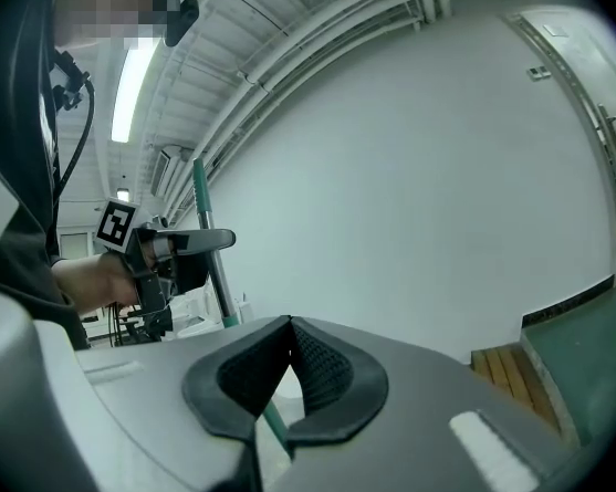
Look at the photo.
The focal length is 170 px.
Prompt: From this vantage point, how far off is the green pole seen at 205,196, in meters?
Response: Around 0.214 m.

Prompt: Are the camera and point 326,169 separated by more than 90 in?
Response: No.

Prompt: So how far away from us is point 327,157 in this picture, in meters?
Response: Around 1.167 m.

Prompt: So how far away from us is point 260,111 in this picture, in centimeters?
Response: Around 129.5 cm.

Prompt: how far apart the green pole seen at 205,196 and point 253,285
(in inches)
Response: Around 70.5 in.

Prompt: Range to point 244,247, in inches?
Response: Around 73.6 in.

